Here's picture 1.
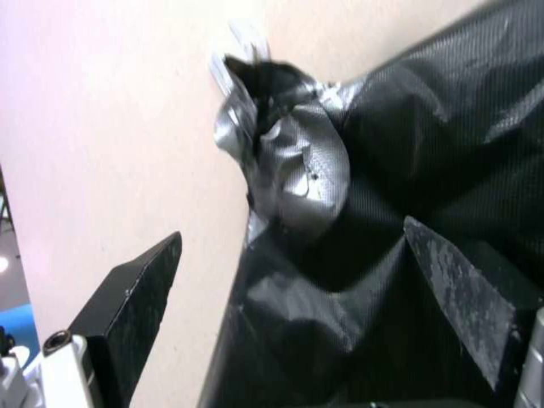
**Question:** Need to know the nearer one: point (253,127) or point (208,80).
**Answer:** point (253,127)

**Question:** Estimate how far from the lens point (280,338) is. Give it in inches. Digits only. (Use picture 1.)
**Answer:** 5.7

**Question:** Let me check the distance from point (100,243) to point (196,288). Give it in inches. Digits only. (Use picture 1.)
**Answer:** 6.6

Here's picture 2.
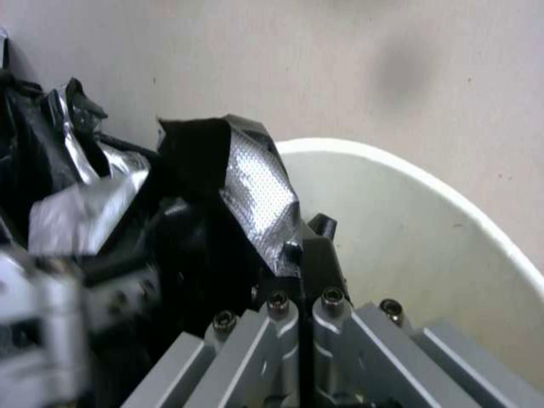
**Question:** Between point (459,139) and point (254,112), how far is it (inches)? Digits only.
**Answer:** 11.8

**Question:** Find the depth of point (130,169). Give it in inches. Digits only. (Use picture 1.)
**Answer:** 10.8

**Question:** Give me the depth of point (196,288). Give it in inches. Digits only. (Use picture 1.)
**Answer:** 9.0

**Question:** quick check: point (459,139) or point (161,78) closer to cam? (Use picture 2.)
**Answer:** point (459,139)

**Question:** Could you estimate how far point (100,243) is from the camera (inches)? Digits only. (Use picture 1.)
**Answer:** 12.7

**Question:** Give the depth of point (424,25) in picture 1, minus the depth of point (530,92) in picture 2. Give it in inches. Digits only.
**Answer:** -7.8

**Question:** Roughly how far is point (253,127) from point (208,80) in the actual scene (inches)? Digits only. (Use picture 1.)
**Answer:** 2.9

